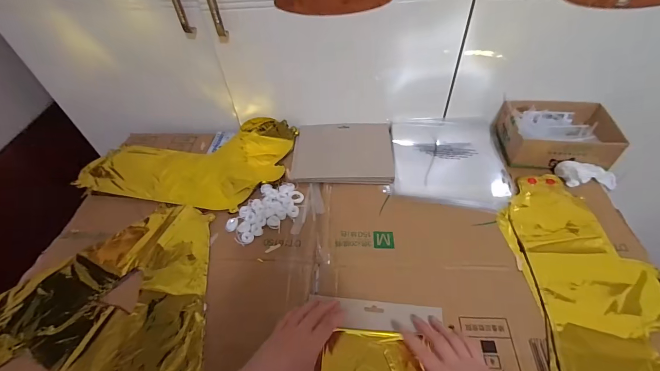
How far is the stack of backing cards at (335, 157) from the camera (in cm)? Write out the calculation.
Endpoints: (292, 156), (393, 156)
Actual size ~ 20.9 cm
Size in pixels = 393 - 292 = 101 px
Focal length ~ 330 px
Distance from the camera = focal length * actual size / size in pixels = 330 * 20.9 / 101 = 68.3 cm
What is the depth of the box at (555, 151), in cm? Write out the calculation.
Endpoints: (495, 133), (624, 136)
Actual size ~ 25.2 cm
Size in pixels = sqrt((624 - 495)**2 + (136 - 133)**2) = 129 px
Distance from the camera = focal length * actual size / size in pixels = 330 * 25.2 / 129 = 64.5 cm
